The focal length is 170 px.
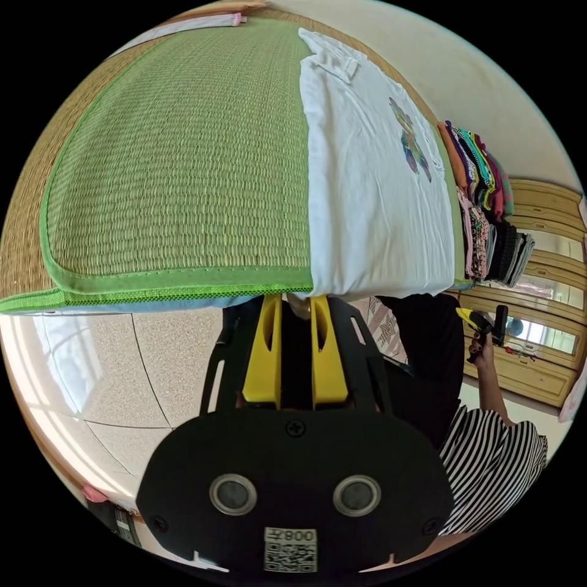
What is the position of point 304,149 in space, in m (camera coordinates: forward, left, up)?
(0.184, -0.013, 0.203)

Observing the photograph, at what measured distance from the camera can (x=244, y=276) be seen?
17.0 centimetres

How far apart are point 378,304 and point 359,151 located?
1411 mm

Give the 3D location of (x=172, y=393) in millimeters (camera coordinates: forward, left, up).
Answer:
(805, 765, -597)

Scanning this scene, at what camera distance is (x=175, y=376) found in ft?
2.650

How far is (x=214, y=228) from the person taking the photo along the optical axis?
5.99 inches

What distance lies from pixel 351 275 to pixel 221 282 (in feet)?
0.552

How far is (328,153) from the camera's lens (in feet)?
0.616

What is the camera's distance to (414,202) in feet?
1.081

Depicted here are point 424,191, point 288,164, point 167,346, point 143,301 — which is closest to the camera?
point 143,301

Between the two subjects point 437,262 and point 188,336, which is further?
point 188,336

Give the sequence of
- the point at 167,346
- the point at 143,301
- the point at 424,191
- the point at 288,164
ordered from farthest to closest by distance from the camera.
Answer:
the point at 167,346 > the point at 424,191 > the point at 288,164 > the point at 143,301

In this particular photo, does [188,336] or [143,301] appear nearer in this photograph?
[143,301]

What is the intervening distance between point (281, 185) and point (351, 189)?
11.2 cm

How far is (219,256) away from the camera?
15.8 cm

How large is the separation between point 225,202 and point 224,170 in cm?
4.0

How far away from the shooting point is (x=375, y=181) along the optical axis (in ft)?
0.813

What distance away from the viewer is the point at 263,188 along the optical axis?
0.169 metres

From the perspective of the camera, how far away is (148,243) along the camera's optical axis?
0.123m

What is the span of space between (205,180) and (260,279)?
0.406 ft

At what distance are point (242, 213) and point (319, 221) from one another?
3.60 inches

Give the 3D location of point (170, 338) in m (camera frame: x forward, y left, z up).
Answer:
(0.774, 0.678, -0.223)

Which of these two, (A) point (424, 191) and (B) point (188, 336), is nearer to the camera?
(A) point (424, 191)
